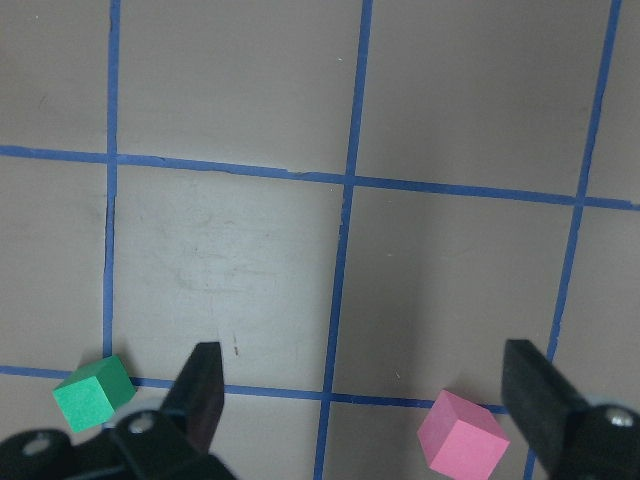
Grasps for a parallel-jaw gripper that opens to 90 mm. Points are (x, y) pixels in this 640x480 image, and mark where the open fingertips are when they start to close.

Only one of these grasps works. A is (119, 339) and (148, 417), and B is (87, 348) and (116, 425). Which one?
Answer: B

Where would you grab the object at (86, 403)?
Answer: [[82, 361], [113, 415]]

